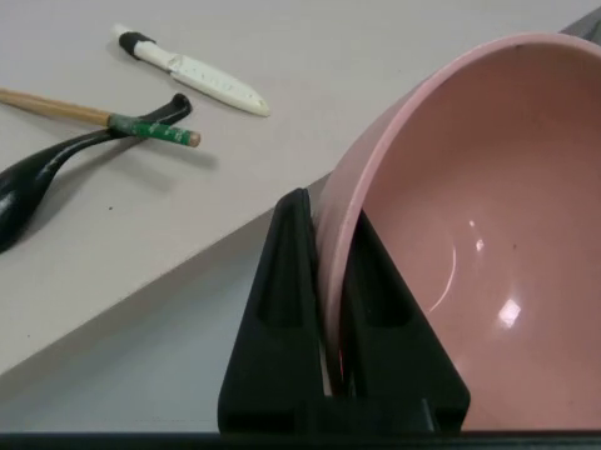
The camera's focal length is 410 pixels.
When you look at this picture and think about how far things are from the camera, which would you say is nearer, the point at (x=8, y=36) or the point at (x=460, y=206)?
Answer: point at (x=460, y=206)
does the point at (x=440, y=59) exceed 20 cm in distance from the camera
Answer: Yes.
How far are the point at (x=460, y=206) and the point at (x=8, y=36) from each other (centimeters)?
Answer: 51.9
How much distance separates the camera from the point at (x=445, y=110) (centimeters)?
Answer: 13.1
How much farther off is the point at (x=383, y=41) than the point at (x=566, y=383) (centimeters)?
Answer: 21.3
